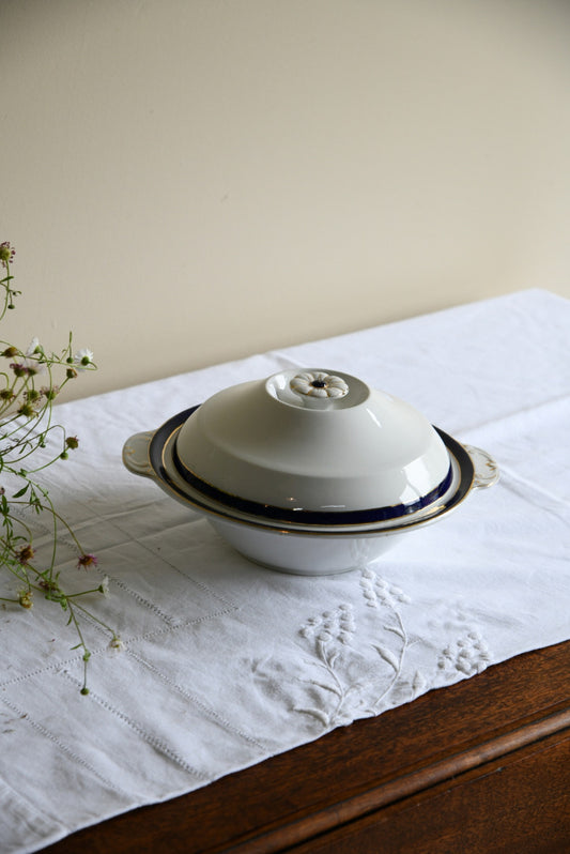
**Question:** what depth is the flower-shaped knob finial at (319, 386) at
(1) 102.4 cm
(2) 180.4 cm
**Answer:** (1) 102.4 cm

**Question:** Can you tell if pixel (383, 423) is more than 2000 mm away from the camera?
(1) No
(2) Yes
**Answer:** (1) No

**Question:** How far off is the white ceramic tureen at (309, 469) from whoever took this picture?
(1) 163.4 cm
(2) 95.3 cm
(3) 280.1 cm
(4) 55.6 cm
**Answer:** (2) 95.3 cm

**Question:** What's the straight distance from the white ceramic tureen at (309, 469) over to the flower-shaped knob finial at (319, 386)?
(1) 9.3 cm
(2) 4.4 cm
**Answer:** (1) 9.3 cm

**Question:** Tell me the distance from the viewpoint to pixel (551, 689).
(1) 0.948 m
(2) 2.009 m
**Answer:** (1) 0.948 m

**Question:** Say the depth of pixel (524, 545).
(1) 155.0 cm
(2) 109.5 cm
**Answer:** (2) 109.5 cm

